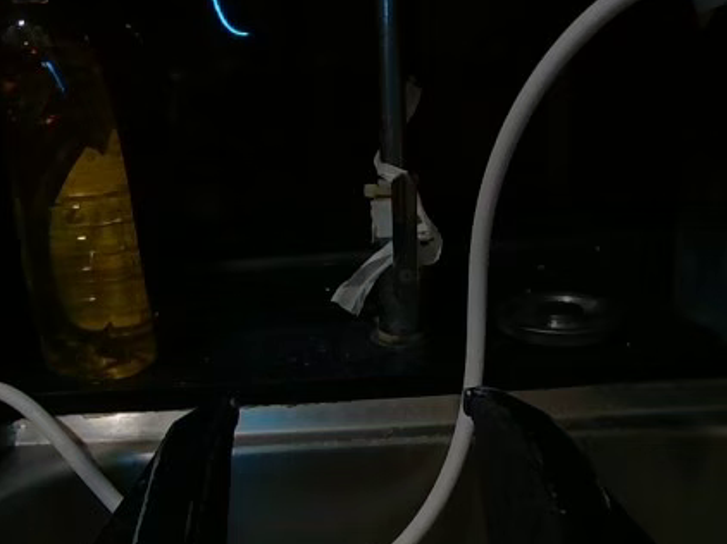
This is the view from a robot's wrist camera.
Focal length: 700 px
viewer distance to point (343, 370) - 44 centimeters
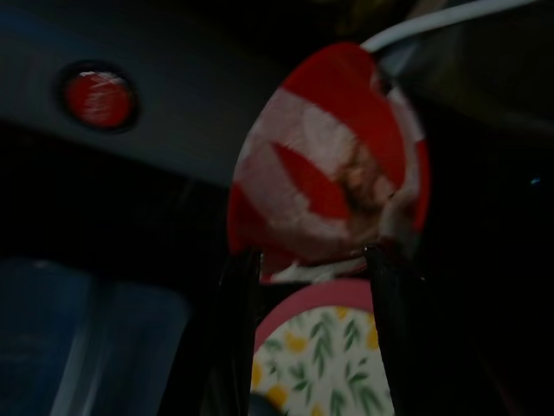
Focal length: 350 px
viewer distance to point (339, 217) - 22 centimeters
